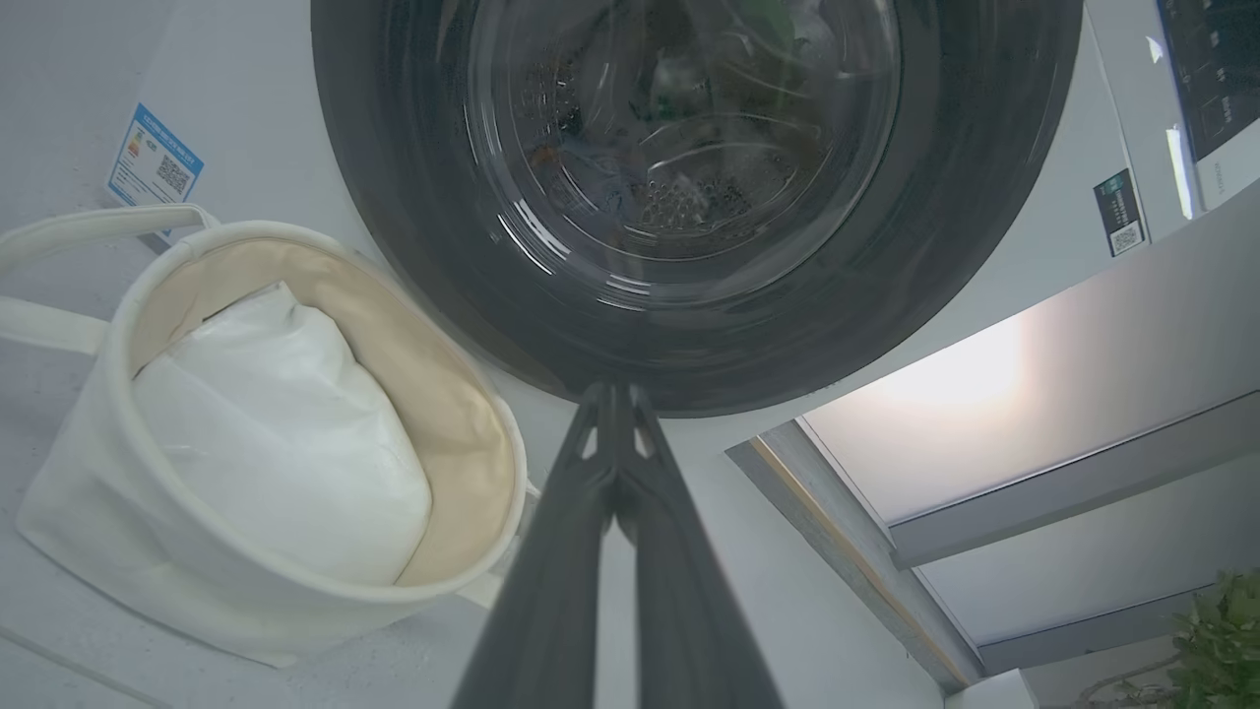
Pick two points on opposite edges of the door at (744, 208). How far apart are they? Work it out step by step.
True span ≈ 49.2 cm
Endpoints: (358, 208), (1020, 208)
Apparent span = 1020 - 358 = 662 px
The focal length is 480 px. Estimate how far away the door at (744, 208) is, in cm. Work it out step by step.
Distance from the camera = focal length * true span / apparent span = 480 * 49.2 / 662 = 35.7 cm
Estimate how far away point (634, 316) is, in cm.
44.0
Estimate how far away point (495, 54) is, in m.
0.366
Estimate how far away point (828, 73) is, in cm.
34.4
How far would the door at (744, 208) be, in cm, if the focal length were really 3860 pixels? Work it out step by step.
Distance from the camera = focal length * true span / apparent span = 3860 * 49.2 / 662 = 286.9 cm
